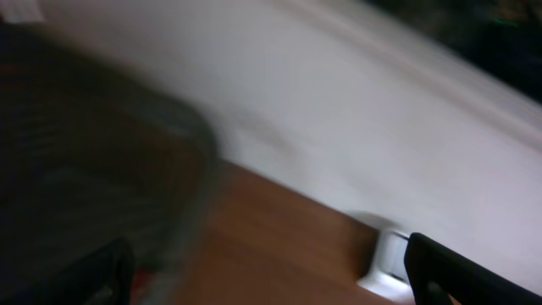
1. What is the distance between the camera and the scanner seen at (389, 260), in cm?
Roughly 55.2 centimeters.
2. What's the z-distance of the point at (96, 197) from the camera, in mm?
Around 454 millimeters.
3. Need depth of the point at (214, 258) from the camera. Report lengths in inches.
It's 20.0 inches away.
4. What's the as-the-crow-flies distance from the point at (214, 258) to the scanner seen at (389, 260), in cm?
I get 34.6 centimeters.
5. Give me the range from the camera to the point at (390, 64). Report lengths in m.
0.351 meters, roughly.
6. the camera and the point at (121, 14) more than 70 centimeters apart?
Nope.
